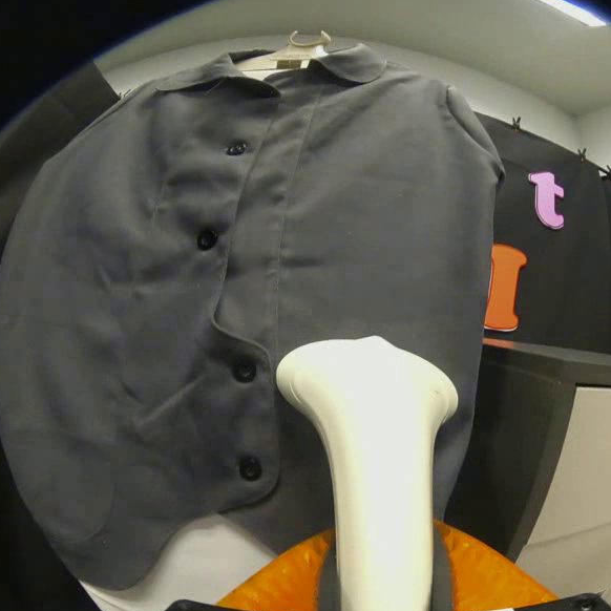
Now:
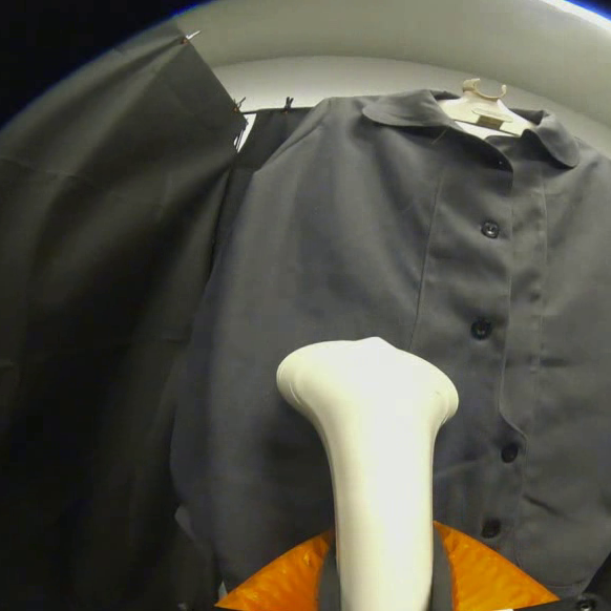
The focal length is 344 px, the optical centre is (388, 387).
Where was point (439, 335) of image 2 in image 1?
[164, 254]
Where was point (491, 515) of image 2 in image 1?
[246, 451]
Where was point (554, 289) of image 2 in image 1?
[306, 188]
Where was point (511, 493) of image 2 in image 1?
[261, 420]
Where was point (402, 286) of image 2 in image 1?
[136, 218]
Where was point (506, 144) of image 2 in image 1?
[288, 76]
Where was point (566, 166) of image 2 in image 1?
[356, 83]
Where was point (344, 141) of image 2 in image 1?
[131, 114]
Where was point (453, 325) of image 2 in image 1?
[178, 242]
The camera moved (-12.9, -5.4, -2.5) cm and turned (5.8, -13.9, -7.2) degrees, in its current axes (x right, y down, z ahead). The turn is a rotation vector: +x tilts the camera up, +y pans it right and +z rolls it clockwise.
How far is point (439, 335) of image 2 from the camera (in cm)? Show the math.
Same point in image 1: (164, 254)
Lens distortion: too large to triangulate
Depth ≈ 24.8 cm
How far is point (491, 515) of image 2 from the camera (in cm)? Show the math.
Same point in image 1: (246, 451)
Lens distortion: too large to triangulate
Depth ≈ 24.4 cm
